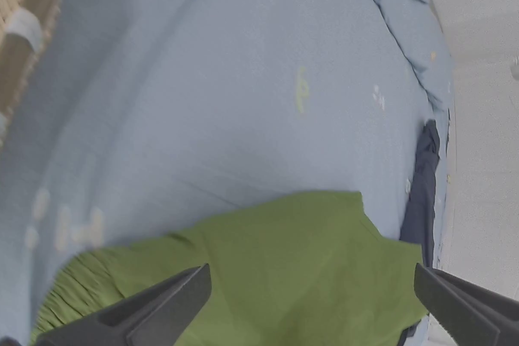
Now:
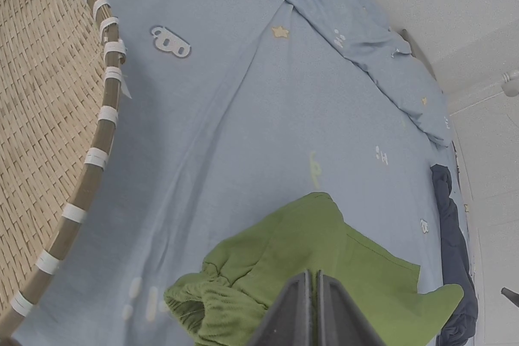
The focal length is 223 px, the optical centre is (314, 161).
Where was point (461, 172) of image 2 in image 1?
[450, 142]
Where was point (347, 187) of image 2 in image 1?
[336, 119]
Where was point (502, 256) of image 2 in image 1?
[472, 232]
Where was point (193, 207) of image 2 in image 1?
[131, 102]
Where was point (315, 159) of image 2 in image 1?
[303, 77]
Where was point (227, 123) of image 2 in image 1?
[198, 6]
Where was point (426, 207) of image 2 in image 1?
[412, 165]
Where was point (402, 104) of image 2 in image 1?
[408, 51]
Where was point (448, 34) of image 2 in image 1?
[467, 1]
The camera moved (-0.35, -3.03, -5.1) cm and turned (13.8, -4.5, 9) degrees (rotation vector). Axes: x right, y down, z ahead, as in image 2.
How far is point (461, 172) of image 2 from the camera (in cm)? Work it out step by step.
Same point in image 1: (450, 142)
Lens distortion: too large to triangulate
Estimated depth: about 99.8 cm
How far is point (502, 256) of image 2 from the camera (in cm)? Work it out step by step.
Same point in image 1: (472, 232)
Lens distortion: too large to triangulate
Estimated depth: about 70.0 cm
